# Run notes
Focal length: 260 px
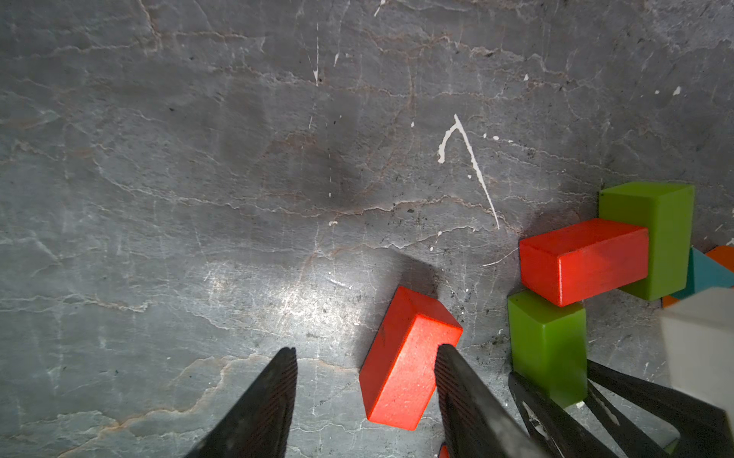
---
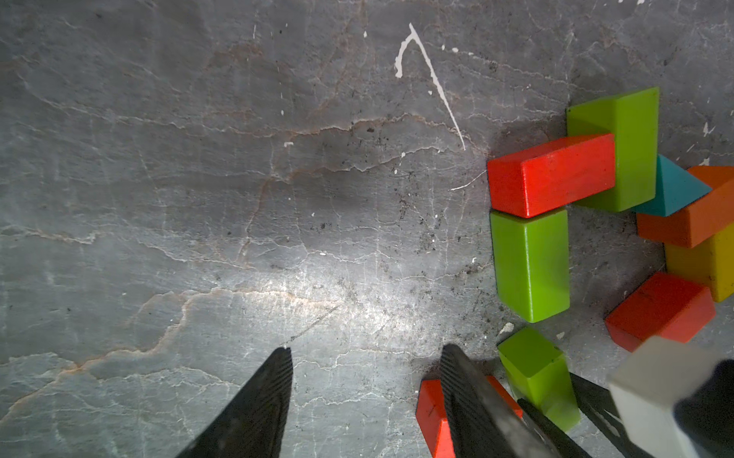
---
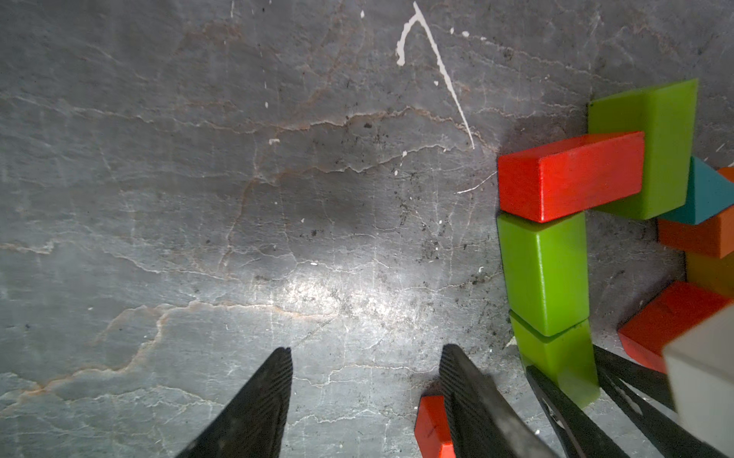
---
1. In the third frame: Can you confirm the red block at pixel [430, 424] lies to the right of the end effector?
Yes
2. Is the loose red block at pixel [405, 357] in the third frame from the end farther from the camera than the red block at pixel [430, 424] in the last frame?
No
